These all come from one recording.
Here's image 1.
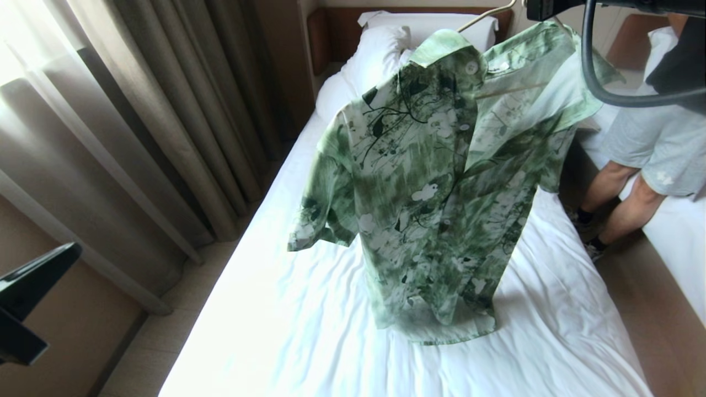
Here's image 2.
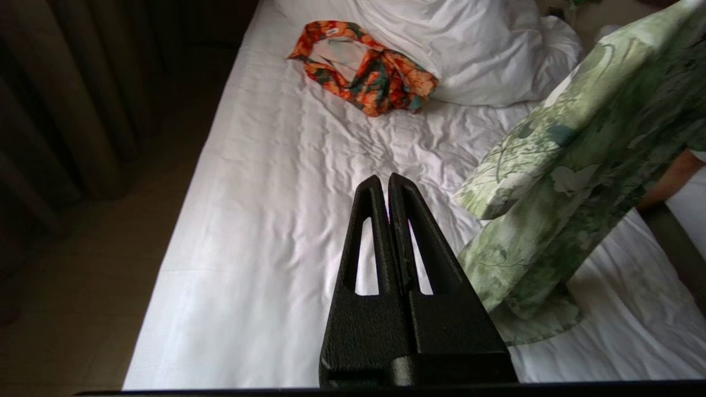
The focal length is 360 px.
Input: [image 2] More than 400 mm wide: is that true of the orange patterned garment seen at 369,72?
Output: No.
